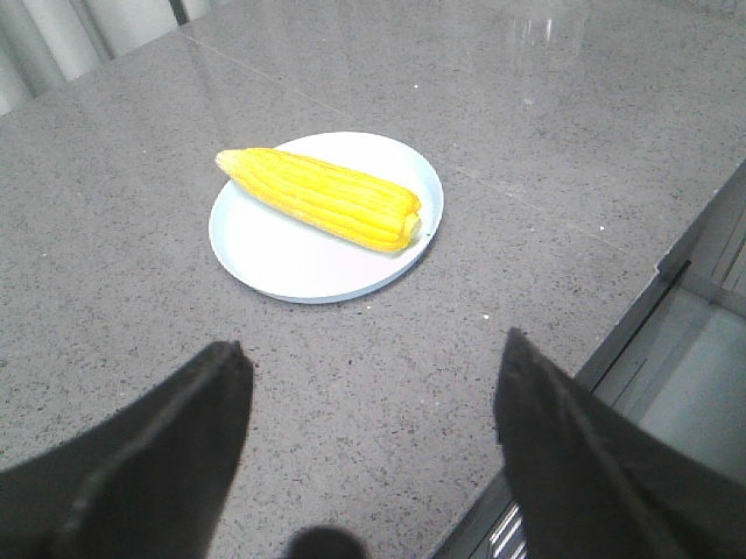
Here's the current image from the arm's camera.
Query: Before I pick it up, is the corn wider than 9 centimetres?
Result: nope
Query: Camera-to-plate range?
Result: 43.1 centimetres
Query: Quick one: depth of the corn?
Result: 40.5 centimetres
